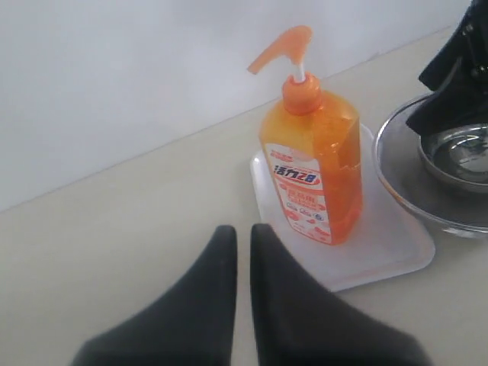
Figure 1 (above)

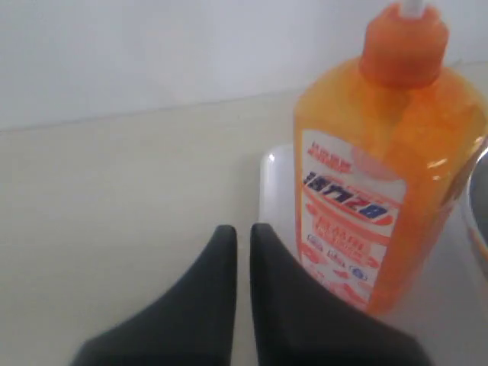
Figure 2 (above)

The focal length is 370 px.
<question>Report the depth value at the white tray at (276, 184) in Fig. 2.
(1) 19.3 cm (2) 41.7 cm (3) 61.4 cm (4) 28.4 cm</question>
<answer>(2) 41.7 cm</answer>
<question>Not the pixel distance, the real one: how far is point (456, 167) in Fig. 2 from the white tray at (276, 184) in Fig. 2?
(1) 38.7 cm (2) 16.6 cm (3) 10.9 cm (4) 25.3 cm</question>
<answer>(4) 25.3 cm</answer>
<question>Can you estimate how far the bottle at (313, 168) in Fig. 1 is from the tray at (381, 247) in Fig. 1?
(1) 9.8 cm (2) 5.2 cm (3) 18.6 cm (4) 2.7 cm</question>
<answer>(3) 18.6 cm</answer>
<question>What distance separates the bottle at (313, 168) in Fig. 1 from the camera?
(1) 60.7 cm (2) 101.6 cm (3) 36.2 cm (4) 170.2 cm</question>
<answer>(3) 36.2 cm</answer>
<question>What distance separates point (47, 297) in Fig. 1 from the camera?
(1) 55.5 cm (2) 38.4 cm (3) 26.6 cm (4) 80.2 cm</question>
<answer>(1) 55.5 cm</answer>
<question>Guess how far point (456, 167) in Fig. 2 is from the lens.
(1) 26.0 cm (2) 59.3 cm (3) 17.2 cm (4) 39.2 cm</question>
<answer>(3) 17.2 cm</answer>
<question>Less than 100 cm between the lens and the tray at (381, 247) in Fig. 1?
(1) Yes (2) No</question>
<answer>(1) Yes</answer>
